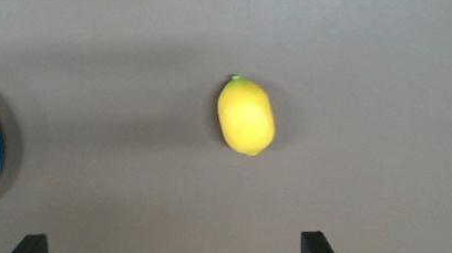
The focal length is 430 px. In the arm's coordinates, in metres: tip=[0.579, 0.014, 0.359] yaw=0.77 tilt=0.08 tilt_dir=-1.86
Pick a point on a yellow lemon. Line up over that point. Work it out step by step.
Yellow lemon: at (246, 116)
Where the gripper would land: (213, 85)
Offset right in the picture ≈ 0.036 m
Offset up in the picture ≈ -0.023 m
Picture right, in the arm's axes = (cos(yaw), sin(yaw)) = (cos(0.77), sin(0.77)) = (0.718, 0.696)
Picture up, in the arm's axes = (-sin(yaw), cos(yaw)) = (-0.696, 0.718)
Move = offset right * picture right + offset up * picture up = 0.036 * (0.718, 0.696) + (-0.023) * (-0.696, 0.718) = (0.042, 0.009) m
Goal = tip + move = (0.579, 0.014) + (0.042, 0.009) = (0.621, 0.023) m
Length of the move = sqrt(0.042^2 + 0.009^2) = 0.043 m
Lined up already (within 0.02 m)? 0.043 >= 0.02, so no
